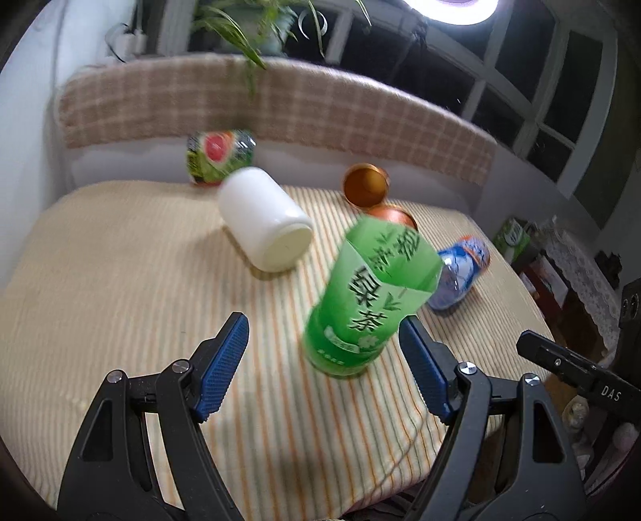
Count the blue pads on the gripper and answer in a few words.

Two blue pads

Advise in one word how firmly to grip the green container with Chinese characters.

Gently

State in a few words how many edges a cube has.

Twelve edges

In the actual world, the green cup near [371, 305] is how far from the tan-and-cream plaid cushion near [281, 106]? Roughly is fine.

about 336 mm

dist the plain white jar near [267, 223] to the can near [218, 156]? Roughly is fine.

about 165 mm

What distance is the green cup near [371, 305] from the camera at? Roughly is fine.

about 123 mm

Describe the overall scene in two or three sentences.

A black two-fingered gripper with blue pads reaches toward a striped, cushioned seat with a plaid strip along its back. On the seat are a green container with Chinese characters, a plain white container, a patterned can, a bottle with a blue label and two copper-coloured round objects. Dark windows and some trailing green leaves are visible behind it.

